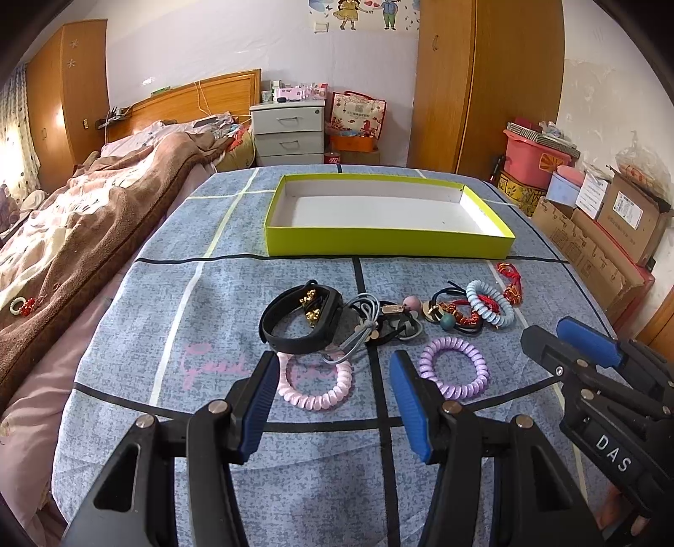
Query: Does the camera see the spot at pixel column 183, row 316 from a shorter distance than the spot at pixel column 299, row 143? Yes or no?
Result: Yes
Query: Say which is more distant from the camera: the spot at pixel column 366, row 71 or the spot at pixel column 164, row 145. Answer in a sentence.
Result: Of the spot at pixel column 366, row 71 and the spot at pixel column 164, row 145, the one farther from the camera is the spot at pixel column 366, row 71.
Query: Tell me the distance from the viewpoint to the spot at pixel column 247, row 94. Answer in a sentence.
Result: Seen from the camera, the spot at pixel column 247, row 94 lies at a depth of 1267 mm.
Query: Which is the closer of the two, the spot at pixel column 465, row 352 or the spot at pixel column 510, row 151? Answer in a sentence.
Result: Between the spot at pixel column 510, row 151 and the spot at pixel column 465, row 352, the nearer to the camera turns out to be the spot at pixel column 465, row 352.
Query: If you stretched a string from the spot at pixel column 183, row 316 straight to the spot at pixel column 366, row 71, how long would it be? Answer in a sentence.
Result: The direct distance between the spot at pixel column 183, row 316 and the spot at pixel column 366, row 71 works out to 1868 mm.
